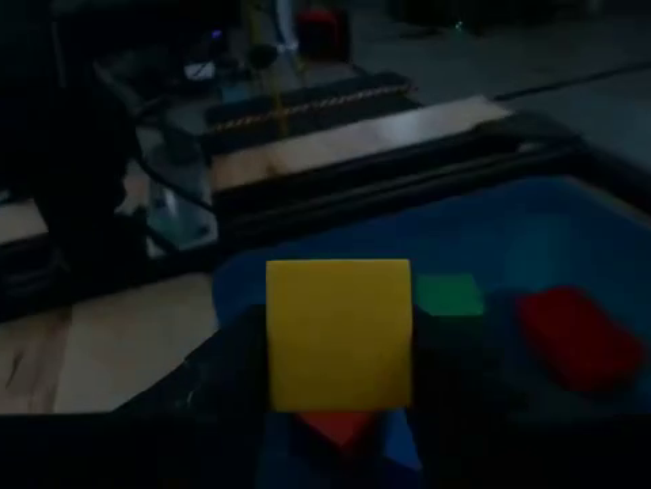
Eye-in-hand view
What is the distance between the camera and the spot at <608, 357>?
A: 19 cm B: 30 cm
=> A
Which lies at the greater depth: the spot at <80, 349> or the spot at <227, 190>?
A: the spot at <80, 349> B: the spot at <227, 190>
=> B
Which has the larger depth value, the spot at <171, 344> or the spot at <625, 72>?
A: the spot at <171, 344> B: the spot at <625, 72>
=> B
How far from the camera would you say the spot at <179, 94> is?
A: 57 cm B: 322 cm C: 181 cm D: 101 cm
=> B
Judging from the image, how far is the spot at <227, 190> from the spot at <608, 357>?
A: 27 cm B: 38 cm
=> A
